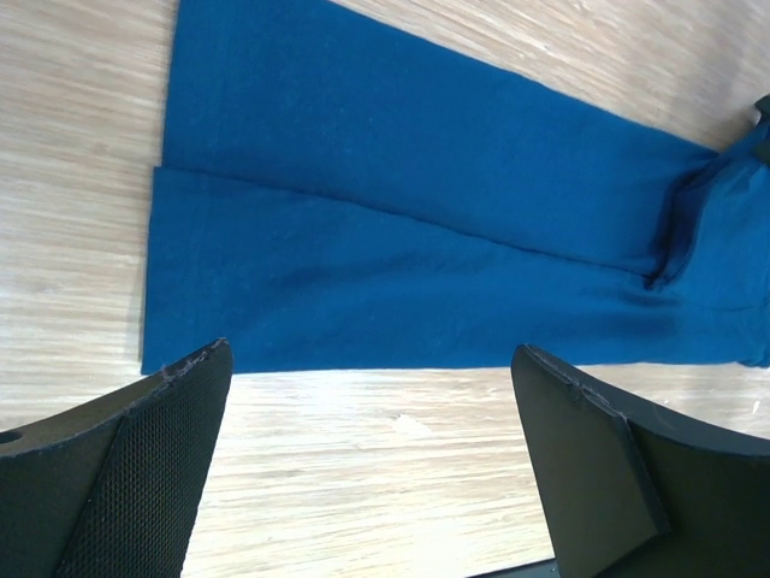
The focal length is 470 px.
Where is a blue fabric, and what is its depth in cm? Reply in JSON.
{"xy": [378, 199], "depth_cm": 28.9}
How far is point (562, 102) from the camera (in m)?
0.33
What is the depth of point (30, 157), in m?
0.21
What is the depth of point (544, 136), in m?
0.33
